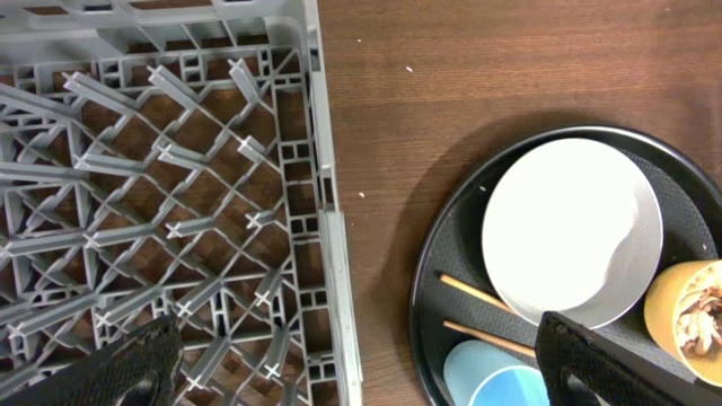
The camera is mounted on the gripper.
To grasp the thin wooden chopstick at pixel column 487, row 337, the jaws have to slide right.
The blue cup lies ahead of the gripper tips, along the gripper axis, by five inches.
The lateral and vertical move bringing the gripper in line with the blue cup is four inches to the right and six inches down.
With respect to the fingers, the bowl at pixel column 572, row 229 is located on the right.
Along the tool axis, the thin wooden chopstick at pixel column 487, row 337 sits beyond the tool tip by eight inches.
